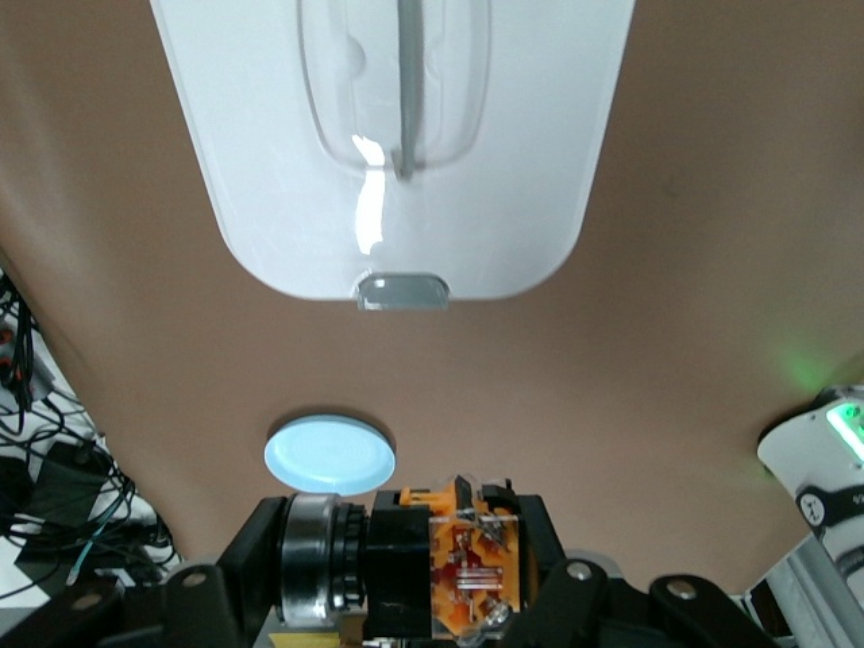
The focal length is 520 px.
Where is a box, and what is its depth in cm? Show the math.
Position in the image: (539, 162)
Endpoints: (196, 154), (598, 154)
Apparent size = 598 - 196 = 402 px
Actual size: about 23.6 cm
Distance from the camera = focal length * actual size / apparent size = 520 * 23.6 / 402 = 30.5 cm
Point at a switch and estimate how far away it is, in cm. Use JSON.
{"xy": [467, 566], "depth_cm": 13.6}
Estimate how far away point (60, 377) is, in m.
0.66
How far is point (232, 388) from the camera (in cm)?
66.6
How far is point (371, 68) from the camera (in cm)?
27.3
